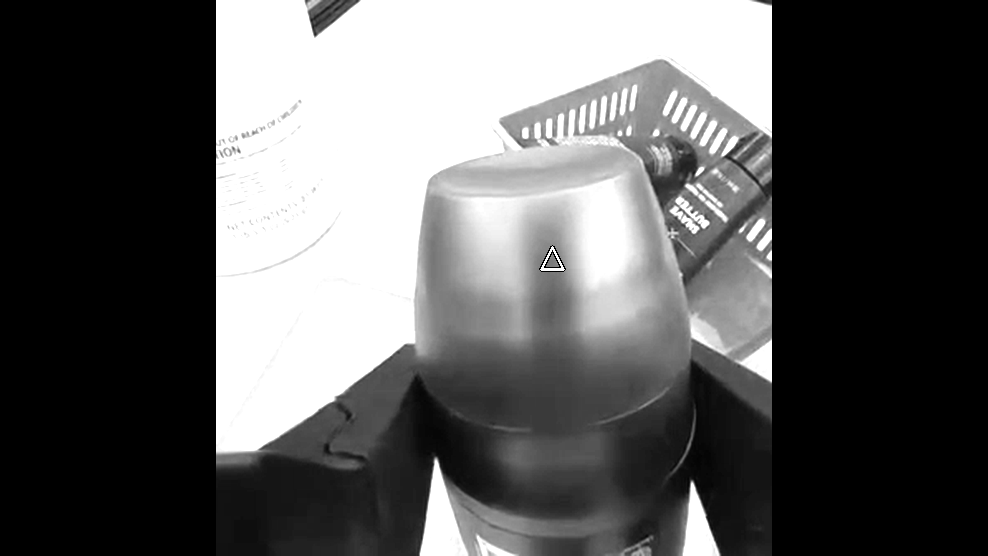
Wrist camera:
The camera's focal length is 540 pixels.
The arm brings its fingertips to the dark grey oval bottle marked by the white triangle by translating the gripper 0.2 inches left, 1.2 inches up and 1.1 inches back.
